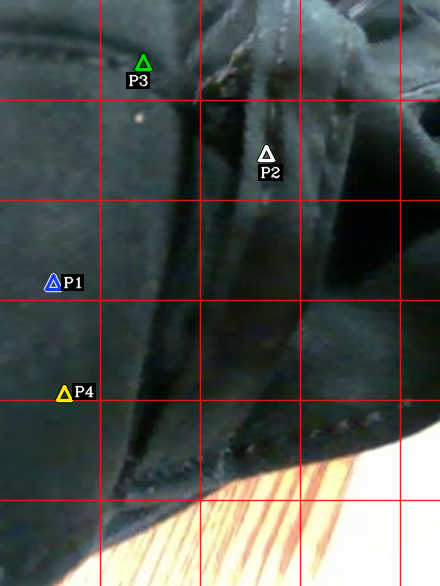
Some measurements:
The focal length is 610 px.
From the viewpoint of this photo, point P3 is 7.9 centimeters away.
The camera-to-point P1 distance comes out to 7.4 centimeters.
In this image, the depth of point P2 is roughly 7.9 centimeters.
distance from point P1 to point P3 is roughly 3.1 centimeters
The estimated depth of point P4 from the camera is 7.5 centimeters.
